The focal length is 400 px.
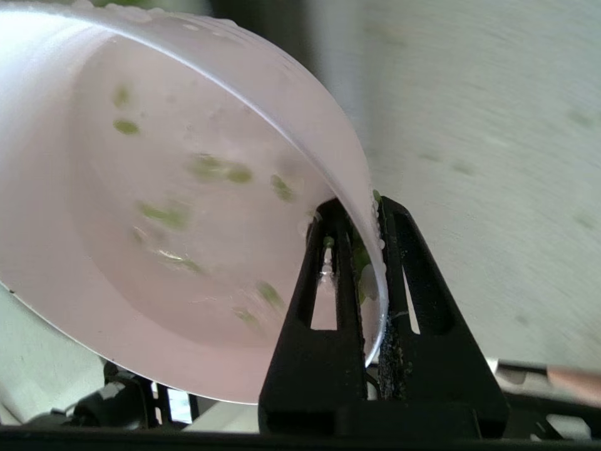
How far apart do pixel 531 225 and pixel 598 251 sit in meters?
0.059

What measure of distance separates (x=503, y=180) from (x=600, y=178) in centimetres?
7.4

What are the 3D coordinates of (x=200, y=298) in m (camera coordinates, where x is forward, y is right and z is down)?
(0.198, -0.047, 0.035)

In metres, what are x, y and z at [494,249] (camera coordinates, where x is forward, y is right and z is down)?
(0.374, 0.184, 0.023)

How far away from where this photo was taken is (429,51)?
1.119ft

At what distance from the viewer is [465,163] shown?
1.182 feet

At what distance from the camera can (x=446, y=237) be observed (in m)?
0.389

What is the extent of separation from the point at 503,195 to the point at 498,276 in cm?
8.1

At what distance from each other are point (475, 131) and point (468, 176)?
0.136 feet

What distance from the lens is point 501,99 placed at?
331 millimetres

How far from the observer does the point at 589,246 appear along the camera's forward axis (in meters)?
0.340

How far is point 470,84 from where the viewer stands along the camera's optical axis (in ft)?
1.107

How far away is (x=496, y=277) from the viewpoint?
15.06 inches

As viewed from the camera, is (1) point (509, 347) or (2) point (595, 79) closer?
(2) point (595, 79)

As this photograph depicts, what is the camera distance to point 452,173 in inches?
14.48

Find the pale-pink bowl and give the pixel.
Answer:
(129, 188)
